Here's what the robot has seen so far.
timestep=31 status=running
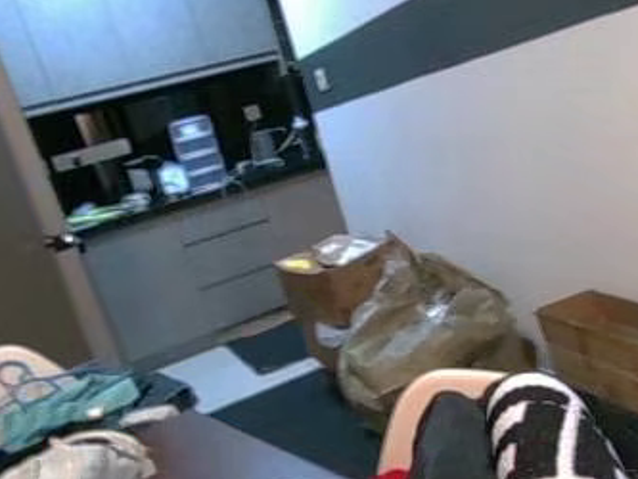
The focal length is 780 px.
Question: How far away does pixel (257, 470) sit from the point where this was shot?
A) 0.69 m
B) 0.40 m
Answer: A) 0.69 m

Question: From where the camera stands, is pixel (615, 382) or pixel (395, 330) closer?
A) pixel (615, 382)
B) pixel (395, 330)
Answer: A) pixel (615, 382)

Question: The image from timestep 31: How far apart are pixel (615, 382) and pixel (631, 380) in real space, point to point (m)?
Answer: 0.05 m

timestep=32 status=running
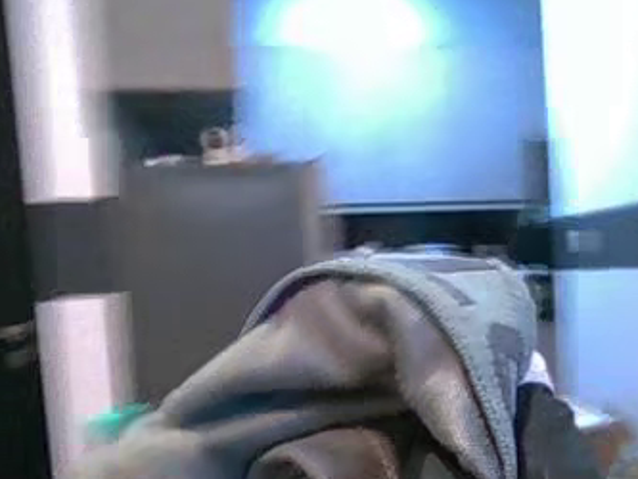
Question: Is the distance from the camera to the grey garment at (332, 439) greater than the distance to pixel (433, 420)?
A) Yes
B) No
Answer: A) Yes

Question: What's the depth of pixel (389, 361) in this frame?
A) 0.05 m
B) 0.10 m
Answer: B) 0.10 m

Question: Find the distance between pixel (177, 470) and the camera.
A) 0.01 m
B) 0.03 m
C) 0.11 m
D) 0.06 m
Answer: C) 0.11 m

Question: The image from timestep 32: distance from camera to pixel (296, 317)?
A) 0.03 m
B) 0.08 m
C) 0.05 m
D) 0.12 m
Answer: D) 0.12 m

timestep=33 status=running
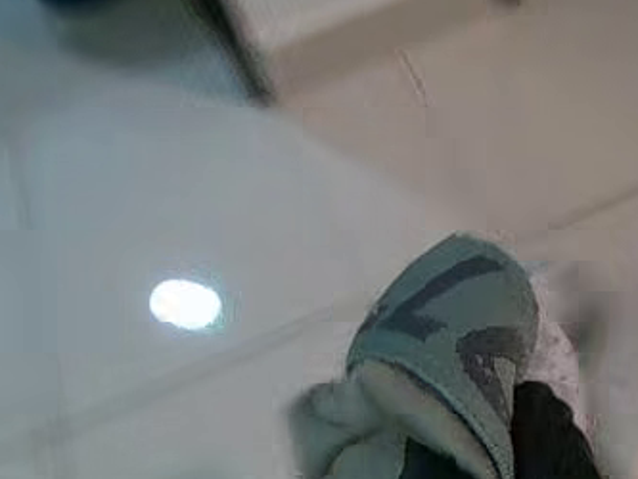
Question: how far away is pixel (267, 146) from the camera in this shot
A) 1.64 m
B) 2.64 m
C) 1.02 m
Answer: C) 1.02 m

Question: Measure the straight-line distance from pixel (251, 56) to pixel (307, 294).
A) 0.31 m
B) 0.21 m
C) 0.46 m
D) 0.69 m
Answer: A) 0.31 m

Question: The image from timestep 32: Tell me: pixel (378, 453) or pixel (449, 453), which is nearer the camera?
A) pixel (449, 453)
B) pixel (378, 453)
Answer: A) pixel (449, 453)

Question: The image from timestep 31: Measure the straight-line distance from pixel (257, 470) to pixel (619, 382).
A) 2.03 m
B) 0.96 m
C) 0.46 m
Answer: B) 0.96 m

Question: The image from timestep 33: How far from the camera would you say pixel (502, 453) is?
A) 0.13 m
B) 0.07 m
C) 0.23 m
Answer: B) 0.07 m

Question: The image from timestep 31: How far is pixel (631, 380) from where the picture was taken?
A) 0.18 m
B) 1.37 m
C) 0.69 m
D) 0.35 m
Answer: B) 1.37 m

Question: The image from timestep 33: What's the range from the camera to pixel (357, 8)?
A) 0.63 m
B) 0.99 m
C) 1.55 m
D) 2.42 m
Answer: B) 0.99 m

